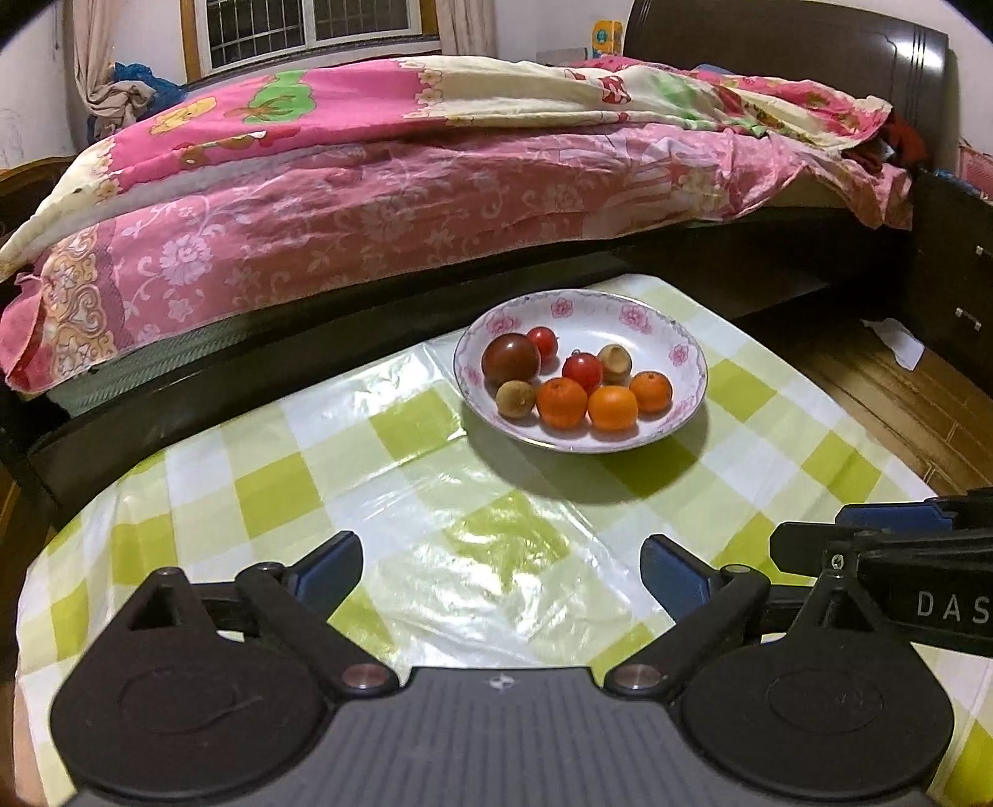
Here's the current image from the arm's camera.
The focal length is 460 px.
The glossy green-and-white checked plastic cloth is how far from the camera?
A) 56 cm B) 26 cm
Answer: B
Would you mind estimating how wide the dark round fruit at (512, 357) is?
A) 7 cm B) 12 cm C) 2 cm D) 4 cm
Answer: D
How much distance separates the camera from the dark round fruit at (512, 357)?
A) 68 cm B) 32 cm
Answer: B
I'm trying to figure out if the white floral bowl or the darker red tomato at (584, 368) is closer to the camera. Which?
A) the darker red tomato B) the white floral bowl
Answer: A
